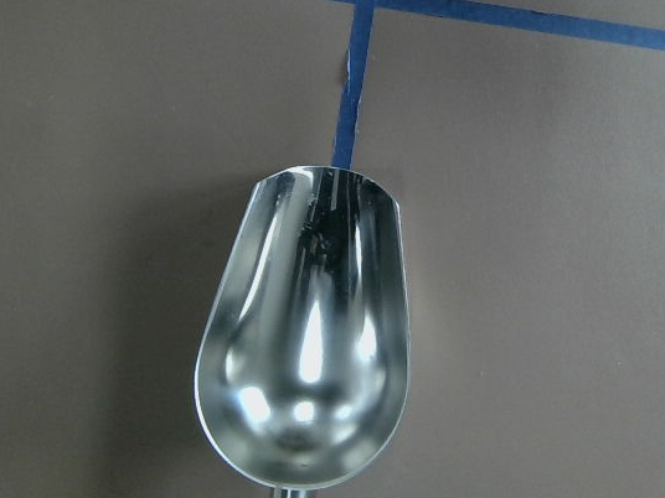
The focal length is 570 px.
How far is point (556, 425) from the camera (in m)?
0.310
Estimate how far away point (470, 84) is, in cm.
29.9
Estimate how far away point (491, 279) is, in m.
0.305
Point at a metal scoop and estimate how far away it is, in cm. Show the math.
Position in the image: (302, 367)
Opposite edges: (205, 332), (407, 332)
Size in pixels = 407 - 205 = 202 px
Actual size ≈ 9.5 cm
Distance from the camera = focal length * actual size / size in pixels = 570 * 9.5 / 202 = 26.8 cm
